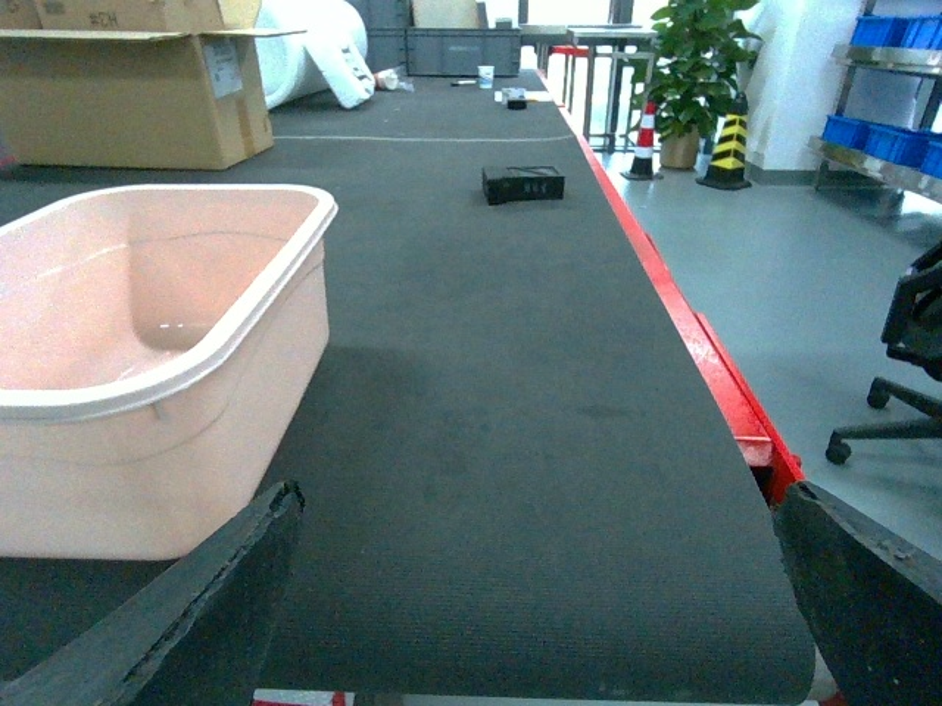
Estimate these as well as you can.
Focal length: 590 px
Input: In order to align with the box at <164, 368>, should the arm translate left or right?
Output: The box at <164, 368>? left.
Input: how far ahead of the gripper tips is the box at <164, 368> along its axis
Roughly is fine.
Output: Looks like 6 inches.
